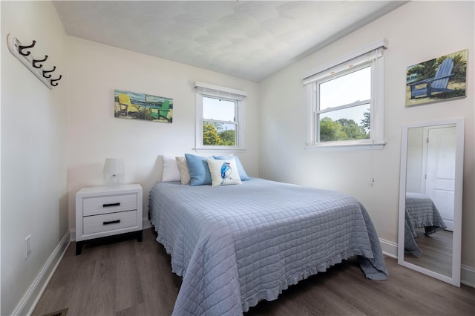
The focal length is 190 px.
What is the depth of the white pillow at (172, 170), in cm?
271.5
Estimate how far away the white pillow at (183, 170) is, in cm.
256.2
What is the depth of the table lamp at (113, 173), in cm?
229.4
